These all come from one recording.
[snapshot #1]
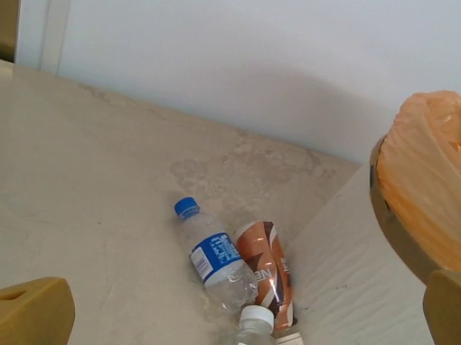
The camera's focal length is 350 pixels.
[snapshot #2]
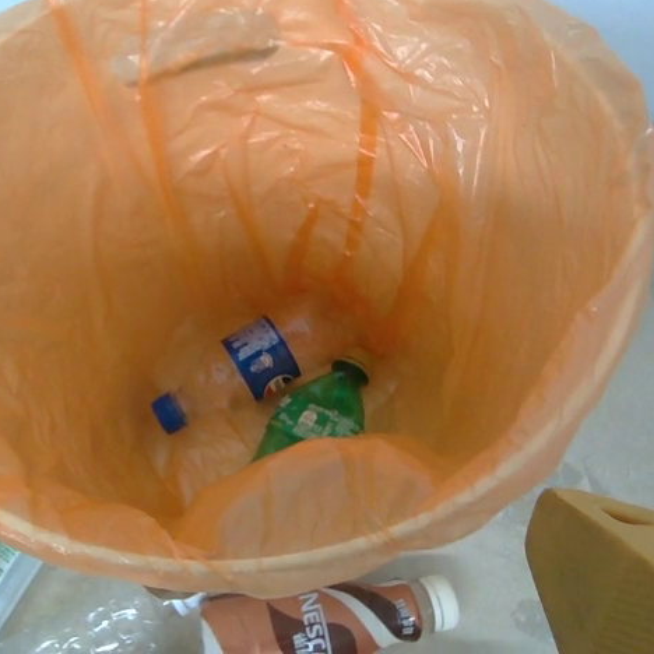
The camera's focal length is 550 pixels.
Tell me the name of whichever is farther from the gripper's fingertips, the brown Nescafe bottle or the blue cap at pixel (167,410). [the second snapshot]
the blue cap
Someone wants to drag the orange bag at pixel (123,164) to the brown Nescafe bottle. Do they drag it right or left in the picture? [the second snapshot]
right
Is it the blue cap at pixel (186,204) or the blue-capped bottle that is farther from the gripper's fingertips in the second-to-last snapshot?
the blue cap
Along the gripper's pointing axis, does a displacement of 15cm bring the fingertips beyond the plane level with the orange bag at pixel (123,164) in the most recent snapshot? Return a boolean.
false
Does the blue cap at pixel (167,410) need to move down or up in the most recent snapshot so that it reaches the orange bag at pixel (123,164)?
up
